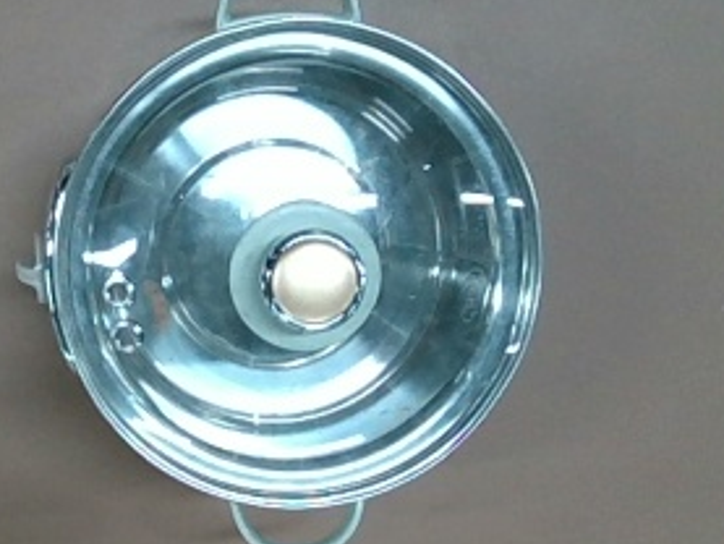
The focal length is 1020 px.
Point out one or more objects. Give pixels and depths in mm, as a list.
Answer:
- pot [301,291]: 448 mm

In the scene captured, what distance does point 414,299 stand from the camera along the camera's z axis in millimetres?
553

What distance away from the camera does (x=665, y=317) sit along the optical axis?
67.7 cm

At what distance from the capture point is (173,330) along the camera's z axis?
0.557 meters

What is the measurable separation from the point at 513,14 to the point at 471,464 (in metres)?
0.279

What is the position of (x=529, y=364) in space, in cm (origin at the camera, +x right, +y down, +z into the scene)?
(10.2, 5.9, 66.3)

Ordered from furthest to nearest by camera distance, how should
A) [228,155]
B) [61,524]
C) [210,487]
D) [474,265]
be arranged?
[61,524], [228,155], [474,265], [210,487]

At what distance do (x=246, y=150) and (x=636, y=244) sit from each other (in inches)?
10.11

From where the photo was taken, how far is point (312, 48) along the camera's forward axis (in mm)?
500

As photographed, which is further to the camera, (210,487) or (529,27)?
(529,27)

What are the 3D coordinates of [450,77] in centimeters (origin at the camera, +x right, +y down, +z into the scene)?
(4.0, -9.2, 50.2)

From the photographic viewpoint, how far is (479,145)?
516 mm

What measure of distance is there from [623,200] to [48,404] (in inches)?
14.91

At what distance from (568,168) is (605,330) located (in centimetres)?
10.5

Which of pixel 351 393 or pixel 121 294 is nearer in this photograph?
pixel 121 294

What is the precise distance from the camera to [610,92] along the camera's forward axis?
65.8 cm

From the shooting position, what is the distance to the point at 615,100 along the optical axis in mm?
659

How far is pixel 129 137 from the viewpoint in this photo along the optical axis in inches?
19.68
